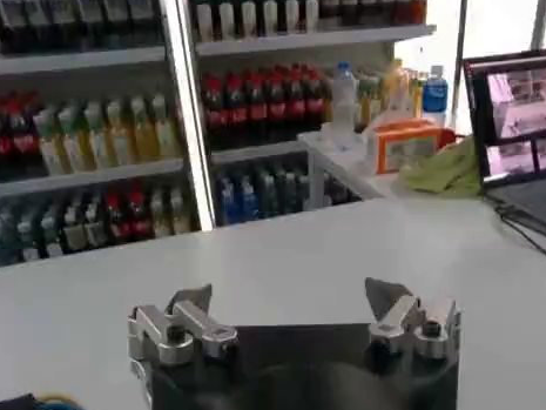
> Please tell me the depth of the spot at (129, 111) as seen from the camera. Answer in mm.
1323 millimetres
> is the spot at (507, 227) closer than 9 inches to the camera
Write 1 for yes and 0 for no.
0
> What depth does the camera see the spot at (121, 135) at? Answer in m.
1.282 metres
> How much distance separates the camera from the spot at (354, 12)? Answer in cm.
136.7 centimetres
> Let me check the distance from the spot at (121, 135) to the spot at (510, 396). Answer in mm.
1250 millimetres
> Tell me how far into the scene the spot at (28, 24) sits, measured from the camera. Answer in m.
1.162 metres
